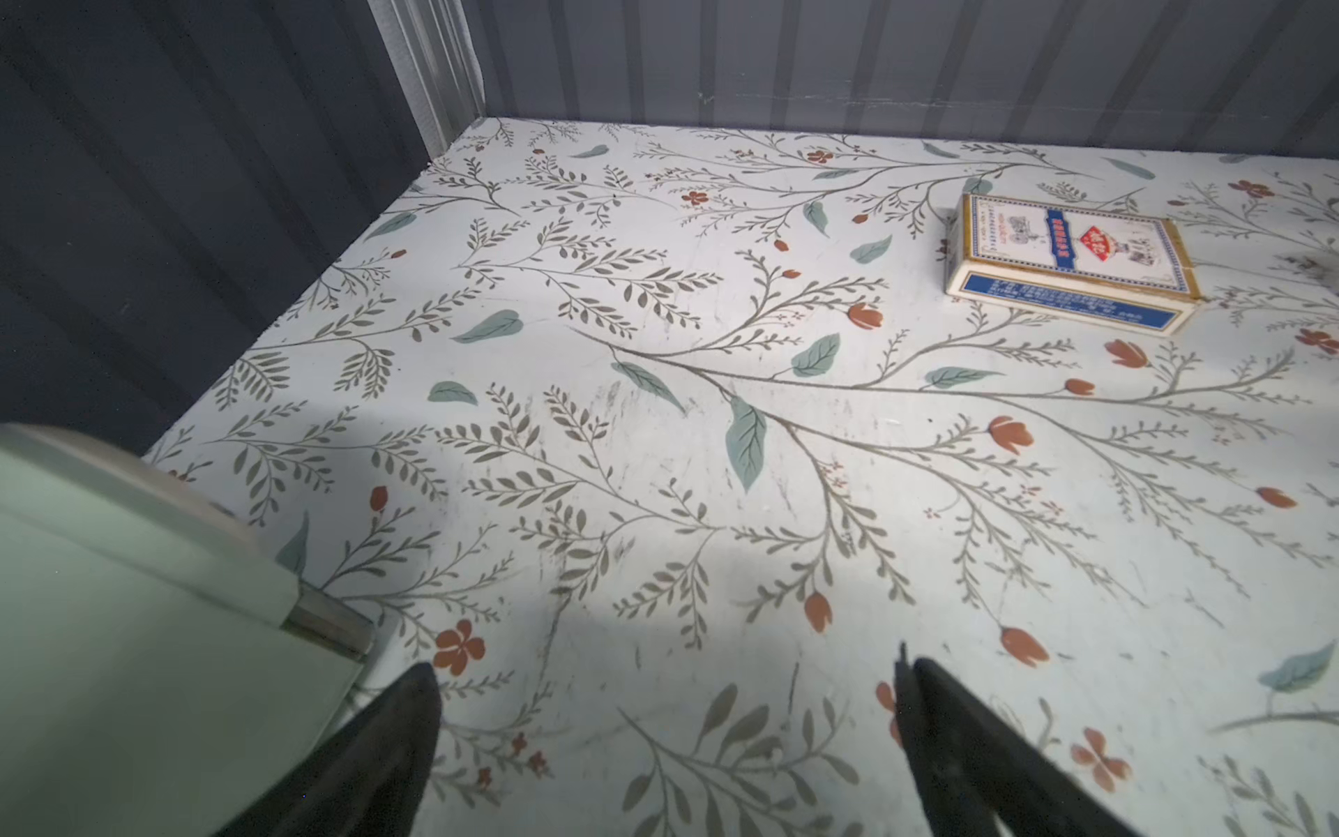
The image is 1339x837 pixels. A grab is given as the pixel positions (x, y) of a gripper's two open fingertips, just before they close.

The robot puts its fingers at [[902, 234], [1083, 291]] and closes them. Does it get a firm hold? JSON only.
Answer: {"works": false, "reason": "finger_hits_object"}

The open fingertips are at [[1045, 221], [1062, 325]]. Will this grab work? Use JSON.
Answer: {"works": true}

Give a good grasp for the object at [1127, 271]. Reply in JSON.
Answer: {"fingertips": [[946, 213], [1036, 319]]}

